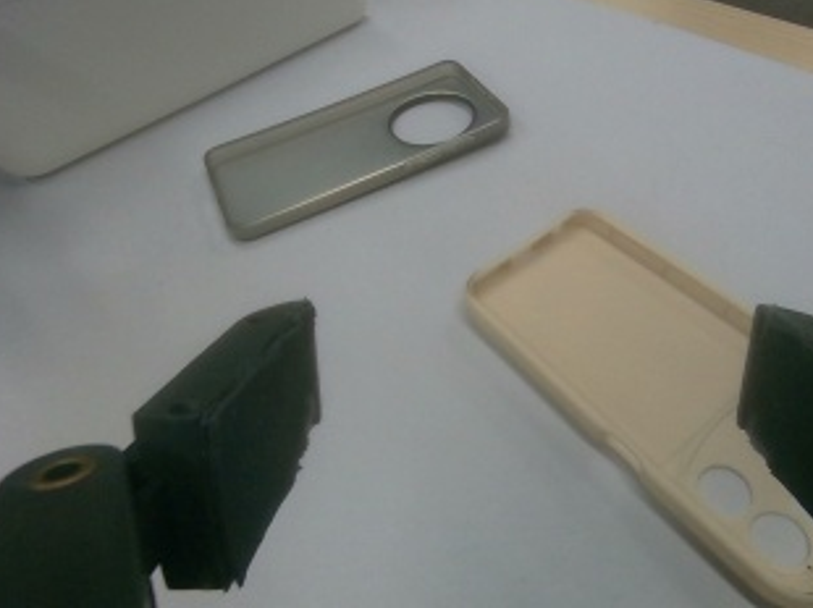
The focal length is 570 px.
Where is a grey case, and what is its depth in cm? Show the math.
Location: (339, 142)
Endpoints: (219, 198), (494, 95)
Apparent size = sqrt((494 - 219)^2 + (198 - 95)^2) = 294 px
Real size ≈ 17.1 cm
Depth = focal length * real size / apparent size = 570 * 17.1 / 294 = 33.2 cm
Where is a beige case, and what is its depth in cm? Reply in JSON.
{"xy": [617, 334], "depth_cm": 23.6}
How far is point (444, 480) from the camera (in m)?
0.20
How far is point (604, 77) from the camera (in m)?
0.36
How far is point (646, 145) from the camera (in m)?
0.31
